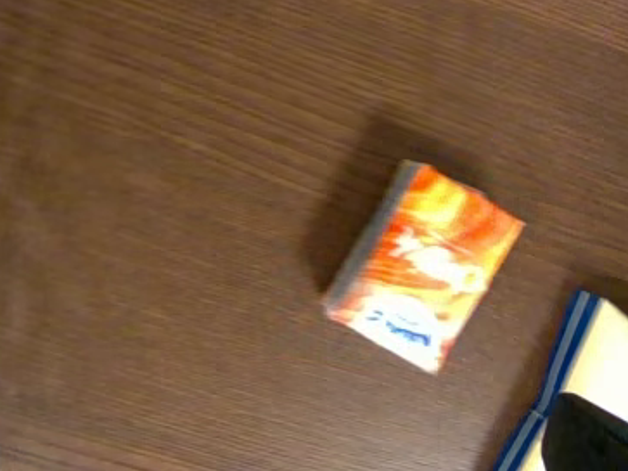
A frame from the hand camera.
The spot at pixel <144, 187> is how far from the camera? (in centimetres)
about 24.9cm
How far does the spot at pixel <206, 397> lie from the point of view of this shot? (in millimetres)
about 260mm
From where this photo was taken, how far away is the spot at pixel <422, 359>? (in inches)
about 9.4in
